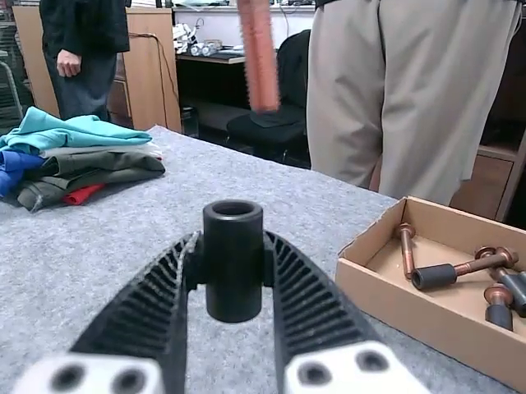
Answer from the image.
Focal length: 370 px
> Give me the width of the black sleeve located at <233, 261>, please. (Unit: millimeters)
Probably around 21 mm.
